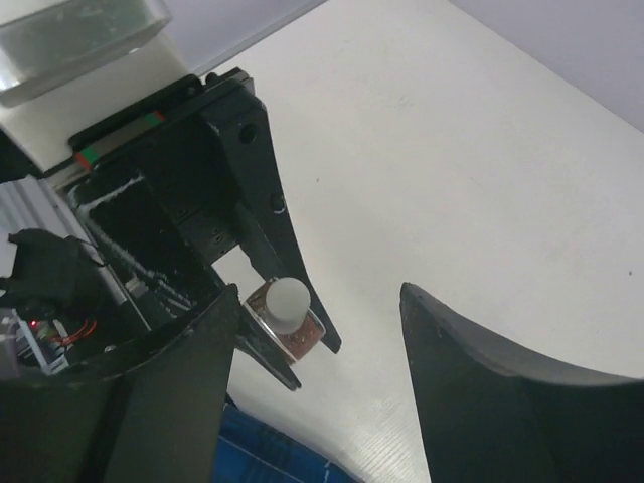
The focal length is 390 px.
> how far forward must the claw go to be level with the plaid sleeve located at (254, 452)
1.1 centimetres
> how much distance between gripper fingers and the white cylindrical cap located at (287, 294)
1.5 centimetres
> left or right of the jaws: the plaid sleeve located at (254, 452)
Left
